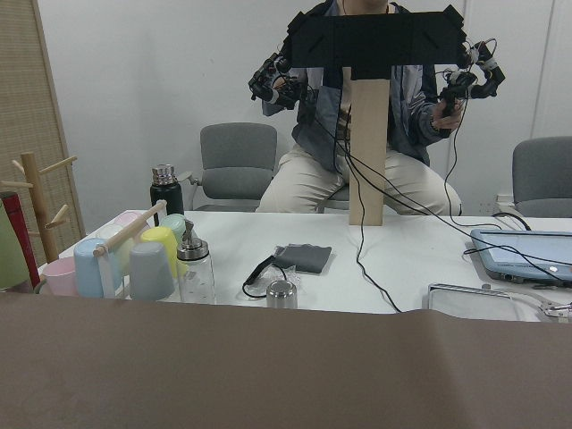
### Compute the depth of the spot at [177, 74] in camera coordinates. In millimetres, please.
2365 millimetres

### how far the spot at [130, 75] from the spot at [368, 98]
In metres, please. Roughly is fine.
1.81 metres

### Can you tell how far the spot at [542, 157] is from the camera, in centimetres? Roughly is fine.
166 centimetres

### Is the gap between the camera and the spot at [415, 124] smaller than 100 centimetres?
no

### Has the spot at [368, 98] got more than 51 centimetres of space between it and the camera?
yes

